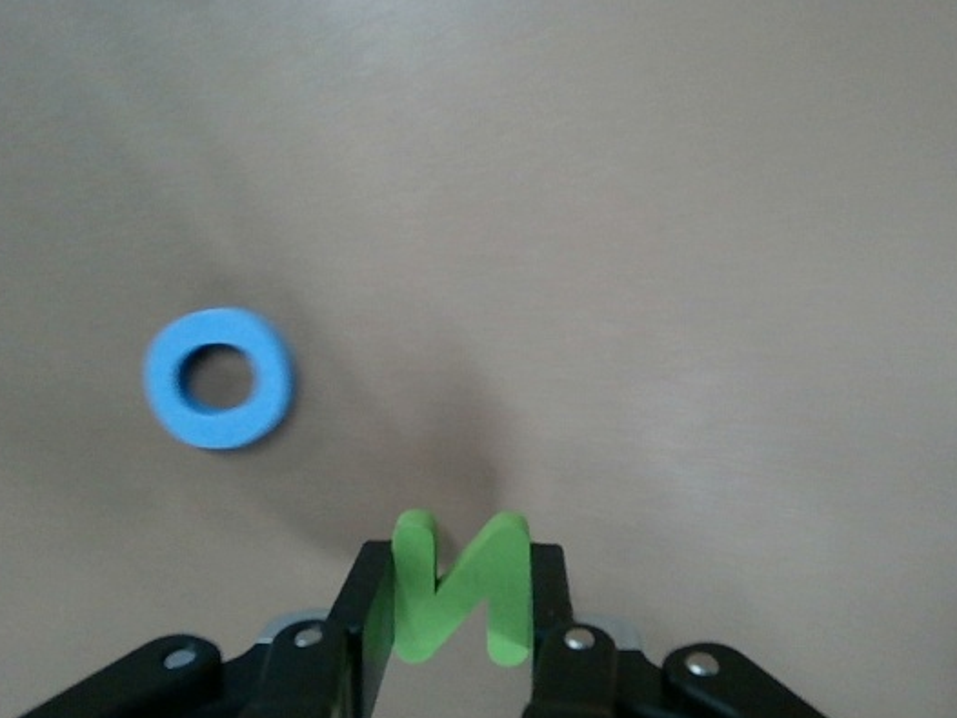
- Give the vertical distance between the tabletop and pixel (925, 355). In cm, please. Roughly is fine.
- 0cm
